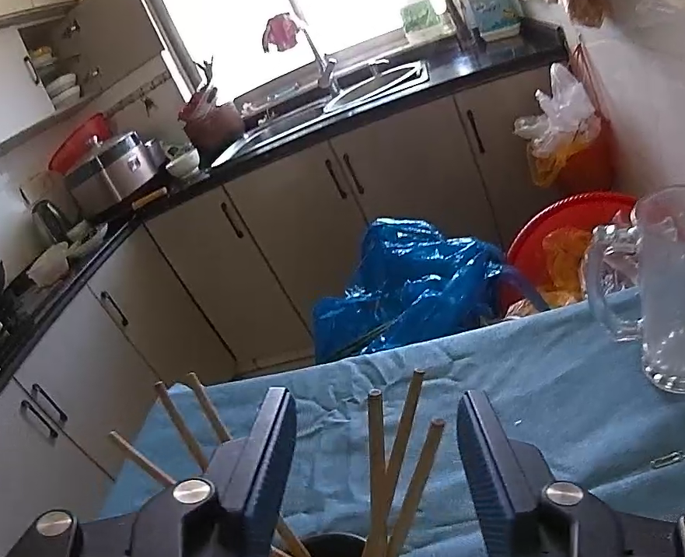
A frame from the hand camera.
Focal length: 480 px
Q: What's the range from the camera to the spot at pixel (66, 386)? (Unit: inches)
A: 43.3 inches
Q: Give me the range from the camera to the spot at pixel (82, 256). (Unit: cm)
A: 136.7 centimeters
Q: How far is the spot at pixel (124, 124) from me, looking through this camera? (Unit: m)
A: 1.923 meters
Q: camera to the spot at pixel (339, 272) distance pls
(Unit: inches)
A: 61.6 inches
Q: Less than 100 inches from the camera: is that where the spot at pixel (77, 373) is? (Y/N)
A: Y
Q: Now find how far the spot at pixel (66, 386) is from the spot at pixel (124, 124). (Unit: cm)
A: 129.9 centimeters
